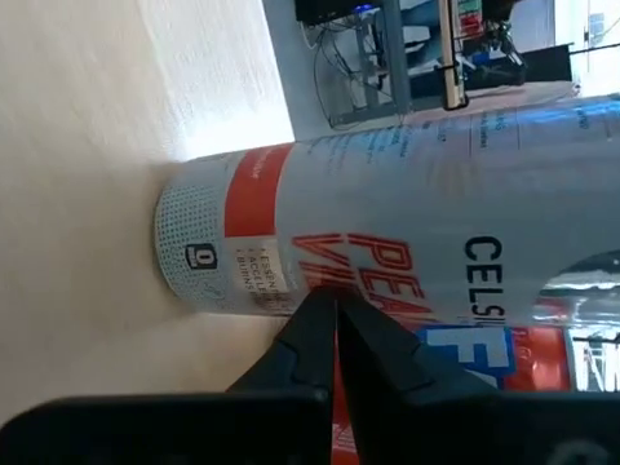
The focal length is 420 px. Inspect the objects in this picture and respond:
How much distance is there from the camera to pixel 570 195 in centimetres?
8.6

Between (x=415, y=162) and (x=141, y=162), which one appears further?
(x=141, y=162)

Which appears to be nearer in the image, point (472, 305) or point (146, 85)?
point (472, 305)

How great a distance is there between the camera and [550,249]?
8.9cm

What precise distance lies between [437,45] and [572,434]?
3.066 m

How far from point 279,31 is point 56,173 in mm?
2445

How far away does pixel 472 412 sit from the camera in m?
0.040

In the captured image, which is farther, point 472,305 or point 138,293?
point 138,293

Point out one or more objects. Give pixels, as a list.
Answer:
- red band (255, 193)

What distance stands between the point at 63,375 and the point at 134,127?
0.239ft

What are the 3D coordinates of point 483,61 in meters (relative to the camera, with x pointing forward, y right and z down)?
(2.759, 1.145, -1.129)

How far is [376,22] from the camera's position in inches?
104.03

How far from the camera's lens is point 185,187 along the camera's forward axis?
13.0 cm

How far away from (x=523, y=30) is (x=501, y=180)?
148.25 inches

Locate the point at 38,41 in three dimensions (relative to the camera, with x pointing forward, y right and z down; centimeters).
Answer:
(10.1, -6.7, -4.7)

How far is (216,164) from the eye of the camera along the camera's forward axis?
5.20 inches

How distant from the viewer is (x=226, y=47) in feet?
0.568

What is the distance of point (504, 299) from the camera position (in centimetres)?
9.8
